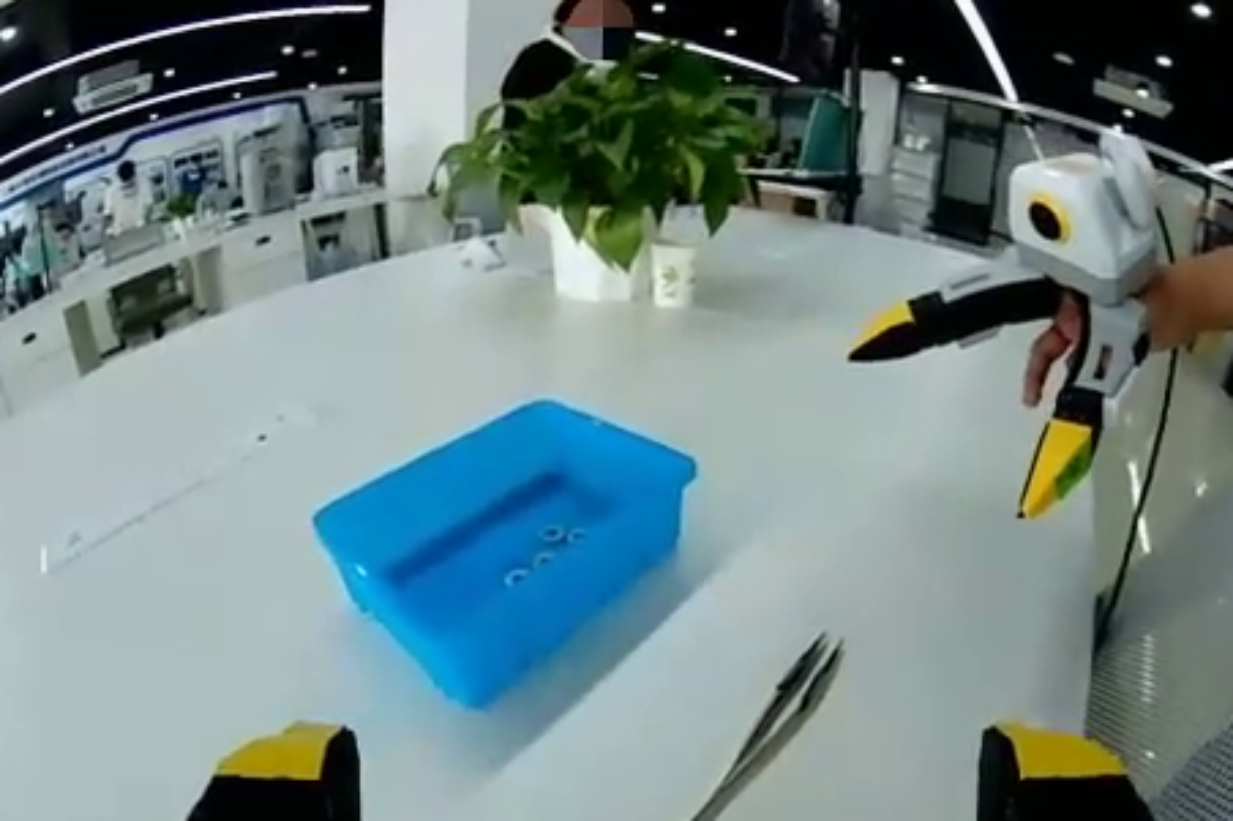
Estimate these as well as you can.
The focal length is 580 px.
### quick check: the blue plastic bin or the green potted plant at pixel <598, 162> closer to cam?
Of the two, the blue plastic bin and the green potted plant at pixel <598, 162>, the one nearest the camera is the blue plastic bin.

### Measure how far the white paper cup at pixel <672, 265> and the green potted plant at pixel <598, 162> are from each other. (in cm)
The distance from the white paper cup at pixel <672, 265> to the green potted plant at pixel <598, 162> is 15.9 centimetres.

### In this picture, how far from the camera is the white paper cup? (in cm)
Along the camera's viewing axis, the white paper cup is 67.2 centimetres out.

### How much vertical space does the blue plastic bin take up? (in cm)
In this pose, the height of the blue plastic bin is 5.4 centimetres.

